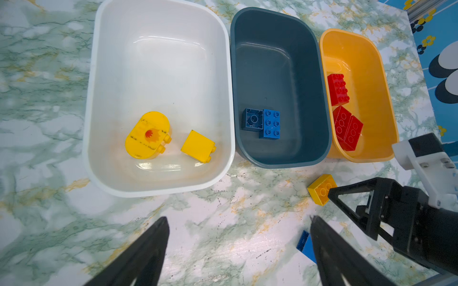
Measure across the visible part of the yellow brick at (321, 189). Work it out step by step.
True size: about 5.2 cm
Edge pixels: (312, 198), (334, 180)
Apparent size = sqrt((334 - 312)^2 + (198 - 180)^2) = 28 px
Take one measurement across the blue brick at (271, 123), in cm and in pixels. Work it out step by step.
True size: about 5.0 cm
Edge pixels: (269, 139), (273, 110)
Apparent size = sqrt((273 - 269)^2 + (139 - 110)^2) = 29 px
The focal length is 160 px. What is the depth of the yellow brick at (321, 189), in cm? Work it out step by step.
Depth = focal length * true size / apparent size = 160 * 5.2 / 28 = 29.7 cm
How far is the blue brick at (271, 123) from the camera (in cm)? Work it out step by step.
Depth = focal length * true size / apparent size = 160 * 5.0 / 29 = 27.6 cm
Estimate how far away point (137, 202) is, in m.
0.226
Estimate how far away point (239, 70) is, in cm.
30.6
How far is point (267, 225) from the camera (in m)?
0.272
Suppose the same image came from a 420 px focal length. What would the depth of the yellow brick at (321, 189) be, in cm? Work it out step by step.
Depth = focal length * true size / apparent size = 420 * 5.2 / 28 = 78.0 cm
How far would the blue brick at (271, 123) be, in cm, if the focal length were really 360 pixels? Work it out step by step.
Depth = focal length * true size / apparent size = 360 * 5.0 / 29 = 62.1 cm
